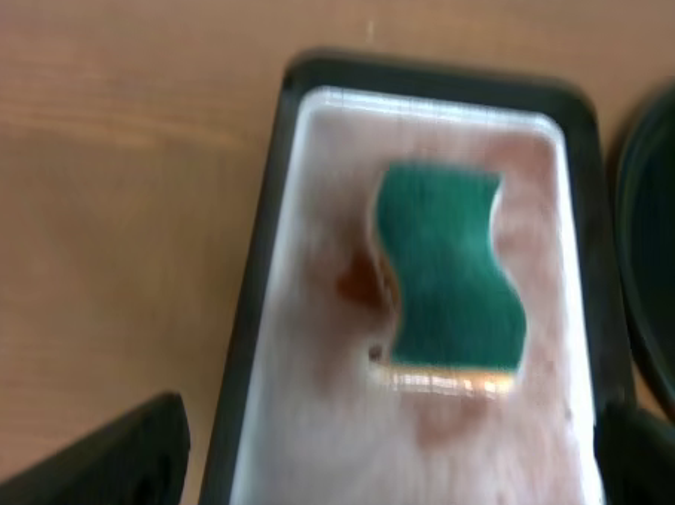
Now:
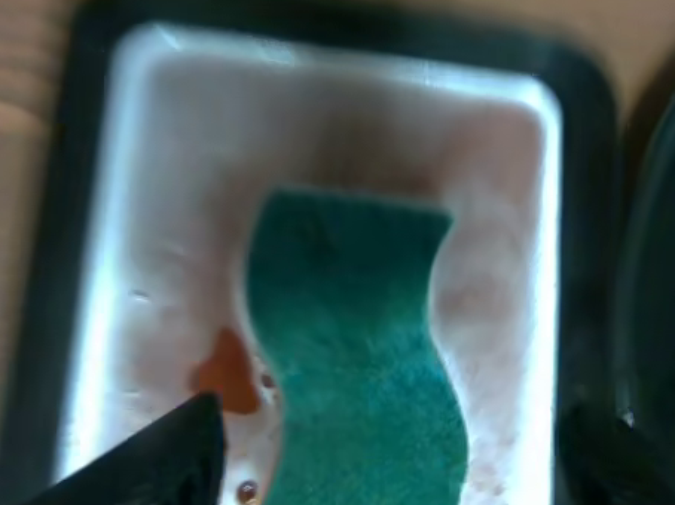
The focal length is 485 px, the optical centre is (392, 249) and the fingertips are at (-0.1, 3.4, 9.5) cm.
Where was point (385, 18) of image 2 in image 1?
[453, 80]
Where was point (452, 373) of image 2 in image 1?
[510, 280]
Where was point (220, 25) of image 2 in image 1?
[361, 88]
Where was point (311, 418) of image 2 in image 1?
[422, 292]
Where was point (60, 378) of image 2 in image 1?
[265, 277]
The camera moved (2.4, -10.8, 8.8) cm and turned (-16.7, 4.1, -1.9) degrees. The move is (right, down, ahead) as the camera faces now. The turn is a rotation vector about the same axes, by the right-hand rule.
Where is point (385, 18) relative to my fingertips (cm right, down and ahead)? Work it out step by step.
Match in image 1: (453, 80)
Lens distortion: small
Without the rotation = (453, 80) rotated by (16.7, -4.1, 1.9) degrees = (434, -98)
Disparity in y = -98 − 18 = -116 px
Pixels from centre = -98 − 249 = -347 px
Depth = (focal length × move down − pixels from centre × move ahead) ÷ disparity = (485 × (-10.8) − (-347) × 8.8) ÷ (-116) = (-5238 − (-3053.6)) ÷ (-116) = -2184.4 ÷ (-116) = 18.8 cm
Right of the camera = (x − centre x) × depth ÷ focal length = (385 − 392) × 18.8 ÷ 485 = -0.3 cm
Down from the camera = (y − centre y) × depth ÷ focal length = (18 − 249) × 18.8 ÷ 485 = -9.0 cm
Offset = (right, down, depth) − fingertips = (-0.3, -9.0, 18.8) − (-0.1, 3.4, 9.5) = (-0.2, -12.4, 9.3) cm
Between the fingers? no
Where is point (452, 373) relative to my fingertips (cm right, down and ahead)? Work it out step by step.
Match in image 1: (510, 280)
Lens distortion: small
Without the rotation = (510, 280) rotated by (16.7, -4.1, 1.9) degrees = (477, 141)
Disparity in y = 141 − 373 = -232 px
Pixels from centre = 141 − 249 = -108 px
Depth = (focal length × move down − pixels from centre × move ahead) ÷ disparity = (485 × (-10.8) − (-108) × 8.8) ÷ (-232) = (-5238 − (-950.4)) ÷ (-232) = -4287.6 ÷ (-232) = 18.5 cm
Right of the camera = (x − centre x) × depth ÷ focal length = (452 − 392) × 18.5 ÷ 485 = 2.3 cm
Down from the camera = (y − centre y) × depth ÷ focal length = (373 − 249) × 18.5 ÷ 485 = 4.7 cm
Offset = (right, down, depth) − fingertips = (2.3, 4.7, 18.5) − (-0.1, 3.4, 9.5) = (2.4, 1.3, 9.0) cm
Between the fingers? no
